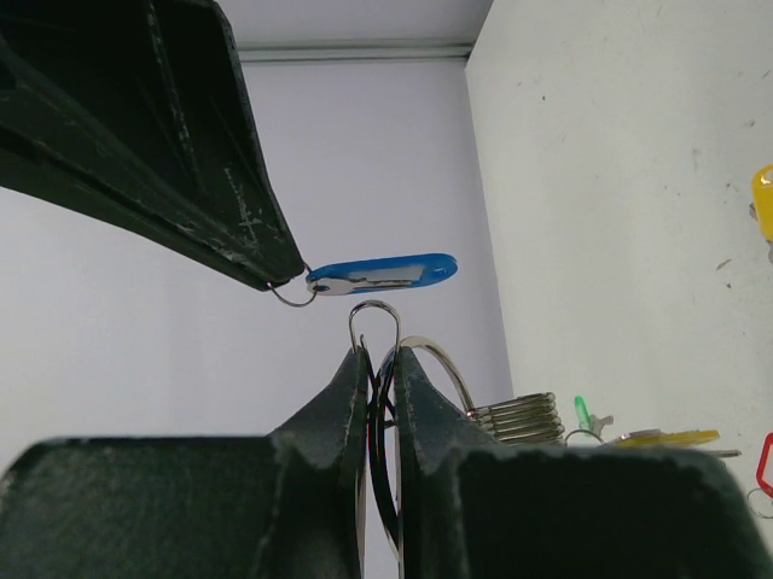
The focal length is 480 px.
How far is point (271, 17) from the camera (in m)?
0.786
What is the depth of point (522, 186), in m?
0.677
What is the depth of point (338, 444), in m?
0.076
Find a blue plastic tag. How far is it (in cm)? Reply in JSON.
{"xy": [406, 272], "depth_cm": 14.7}
